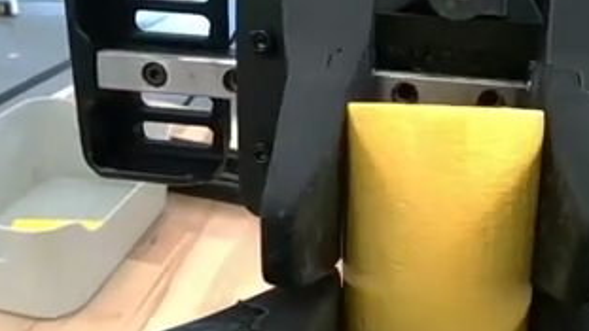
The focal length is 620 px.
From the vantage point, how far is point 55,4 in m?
4.045

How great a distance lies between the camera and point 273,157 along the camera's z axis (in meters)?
0.090

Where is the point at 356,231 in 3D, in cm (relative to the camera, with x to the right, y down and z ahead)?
(0.9, 1.0, 9.0)

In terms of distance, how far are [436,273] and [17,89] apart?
308.3 centimetres

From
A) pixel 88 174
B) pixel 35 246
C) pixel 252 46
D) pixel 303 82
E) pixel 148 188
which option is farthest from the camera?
pixel 88 174

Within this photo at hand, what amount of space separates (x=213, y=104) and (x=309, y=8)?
52mm

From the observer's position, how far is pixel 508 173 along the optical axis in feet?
0.267

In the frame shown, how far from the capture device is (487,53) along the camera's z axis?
143mm

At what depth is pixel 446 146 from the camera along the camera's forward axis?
3.20 inches

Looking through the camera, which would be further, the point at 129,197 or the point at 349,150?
the point at 129,197

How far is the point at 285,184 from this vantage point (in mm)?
86

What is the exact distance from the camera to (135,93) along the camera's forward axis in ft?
0.536

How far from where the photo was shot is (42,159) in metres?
0.591

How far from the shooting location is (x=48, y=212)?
561mm

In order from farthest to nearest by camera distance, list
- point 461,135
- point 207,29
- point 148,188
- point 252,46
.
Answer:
point 148,188 > point 207,29 > point 252,46 > point 461,135

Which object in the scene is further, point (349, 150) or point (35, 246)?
point (35, 246)

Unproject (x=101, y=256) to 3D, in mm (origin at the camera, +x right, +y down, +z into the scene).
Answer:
(-139, 67, 462)

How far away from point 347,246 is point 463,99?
66 mm

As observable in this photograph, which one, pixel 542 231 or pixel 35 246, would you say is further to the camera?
pixel 35 246

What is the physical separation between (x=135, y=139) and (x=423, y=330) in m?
0.109

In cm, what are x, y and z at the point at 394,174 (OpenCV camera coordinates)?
(1.4, 0.1, 8.5)

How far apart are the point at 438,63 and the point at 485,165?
0.234ft

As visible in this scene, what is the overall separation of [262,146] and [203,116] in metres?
0.034
